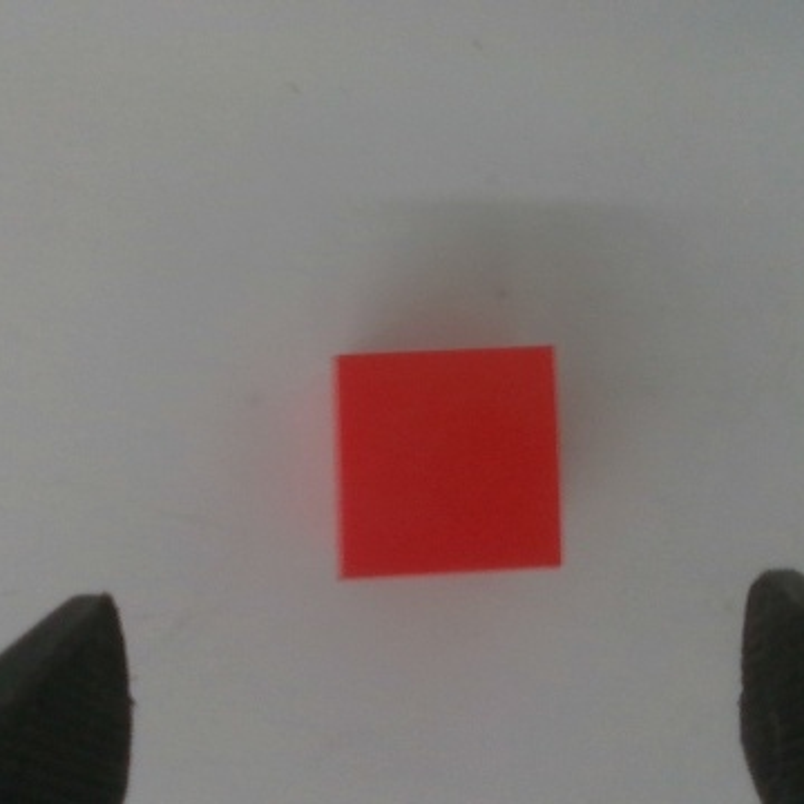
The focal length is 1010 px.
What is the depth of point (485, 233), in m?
0.28
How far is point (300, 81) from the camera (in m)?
0.28
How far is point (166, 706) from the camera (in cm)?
26.9
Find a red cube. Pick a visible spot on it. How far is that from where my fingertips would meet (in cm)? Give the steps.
Where the fingertips would meet: at (453, 650), depth: about 11.9 cm
Red cube: at (450, 461), depth: about 22.7 cm
Forward = object depth - fingertip depth = 22.7 - 11.9 = 10.8 cm
Right of the fingertips: about 0.3 cm
Down from the fingertips: about -1.6 cm
Total distance = sqrt(forward^2 + right^2 + down^2) = sqrt(10.8^2 + 0.3^2 + (-1.6)^2) = 10.9 cm
